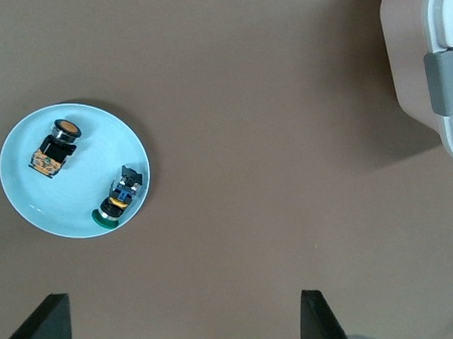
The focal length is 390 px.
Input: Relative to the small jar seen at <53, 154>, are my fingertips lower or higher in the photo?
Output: The fingertips are lower in the photo.
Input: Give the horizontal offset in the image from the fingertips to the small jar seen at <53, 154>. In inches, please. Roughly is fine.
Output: Approximately 7 inches left.
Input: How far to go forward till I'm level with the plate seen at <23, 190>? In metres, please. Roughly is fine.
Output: It's 0.35 metres.
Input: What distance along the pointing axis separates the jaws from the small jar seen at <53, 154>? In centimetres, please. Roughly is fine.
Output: Roughly 31 centimetres.
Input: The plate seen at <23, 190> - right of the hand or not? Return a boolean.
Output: False
